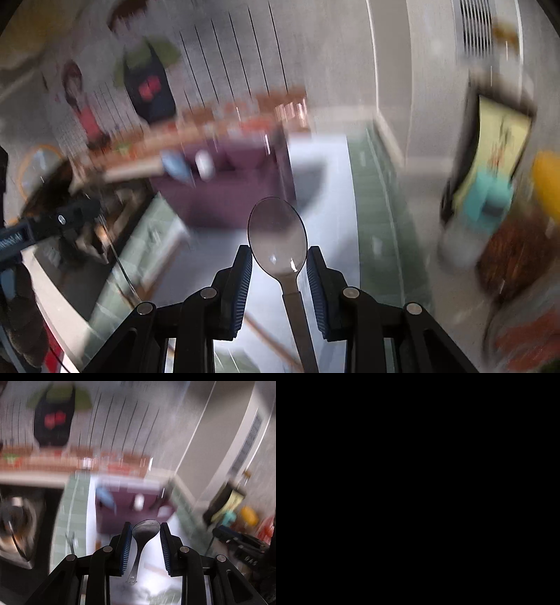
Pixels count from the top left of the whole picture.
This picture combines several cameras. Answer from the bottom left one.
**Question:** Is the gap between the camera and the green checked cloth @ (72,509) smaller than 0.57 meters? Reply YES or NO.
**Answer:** YES

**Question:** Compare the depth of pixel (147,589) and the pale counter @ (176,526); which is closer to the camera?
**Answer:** pixel (147,589)

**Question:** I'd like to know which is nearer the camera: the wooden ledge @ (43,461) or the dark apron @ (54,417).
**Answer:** the dark apron

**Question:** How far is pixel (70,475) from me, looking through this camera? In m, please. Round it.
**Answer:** 0.43 meters

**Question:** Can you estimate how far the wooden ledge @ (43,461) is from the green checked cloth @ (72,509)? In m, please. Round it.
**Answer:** 0.25 meters

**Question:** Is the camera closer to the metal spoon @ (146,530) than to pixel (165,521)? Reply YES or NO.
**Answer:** YES

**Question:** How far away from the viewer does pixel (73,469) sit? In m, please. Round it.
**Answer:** 0.43 meters

